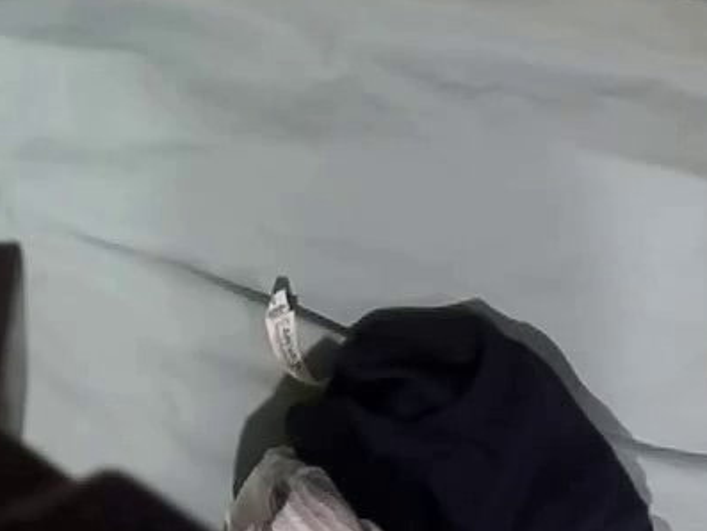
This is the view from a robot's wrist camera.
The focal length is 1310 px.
(1) What's the distance from my viewpoint to the spot at pixel [159, 284]?
Solution: 64.4 centimeters
(2) Find the depth of the spot at pixel [308, 63].
Solution: 62.0 centimeters
(3) Report the depth value at the plaid cloth at [310, 526].
Solution: 58.7 centimeters
(4) Let me check the distance from the navy garment at [474, 439] to the plaid cloth at [310, 526].
Solution: 8.4 centimeters
